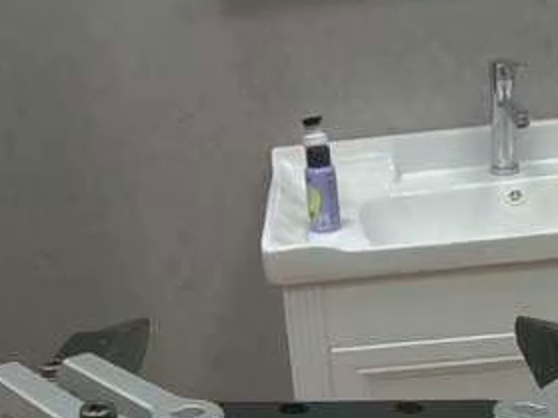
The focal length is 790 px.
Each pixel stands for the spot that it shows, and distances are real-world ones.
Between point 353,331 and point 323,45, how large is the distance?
0.56 metres

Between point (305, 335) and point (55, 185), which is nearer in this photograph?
point (305, 335)

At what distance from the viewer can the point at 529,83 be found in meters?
1.36

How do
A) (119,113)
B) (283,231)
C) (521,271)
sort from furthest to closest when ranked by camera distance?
1. (119,113)
2. (283,231)
3. (521,271)

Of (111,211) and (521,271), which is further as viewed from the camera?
(111,211)

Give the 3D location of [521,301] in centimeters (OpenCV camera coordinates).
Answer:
(30.0, 11.3, 97.7)

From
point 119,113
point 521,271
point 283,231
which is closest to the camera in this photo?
point 521,271

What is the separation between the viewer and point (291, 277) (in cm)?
97.2

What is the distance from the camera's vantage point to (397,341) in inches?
39.37

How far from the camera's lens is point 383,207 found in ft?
4.17

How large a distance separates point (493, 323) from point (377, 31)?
1.900 feet

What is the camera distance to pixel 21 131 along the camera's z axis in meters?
1.41

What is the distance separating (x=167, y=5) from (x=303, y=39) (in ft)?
0.79

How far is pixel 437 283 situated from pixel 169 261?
2.099 ft

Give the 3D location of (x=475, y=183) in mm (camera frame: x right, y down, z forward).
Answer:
(329, -45, 1311)

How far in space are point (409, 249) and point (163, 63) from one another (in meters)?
0.62

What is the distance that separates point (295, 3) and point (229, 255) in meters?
0.47

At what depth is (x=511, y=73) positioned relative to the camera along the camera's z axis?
126.6 cm

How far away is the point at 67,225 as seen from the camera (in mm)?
1457

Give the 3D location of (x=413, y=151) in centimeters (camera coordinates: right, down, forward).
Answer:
(23.5, -10.3, 137.0)

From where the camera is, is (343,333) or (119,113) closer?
(343,333)

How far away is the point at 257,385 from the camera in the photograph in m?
1.54

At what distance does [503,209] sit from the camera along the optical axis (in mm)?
1288
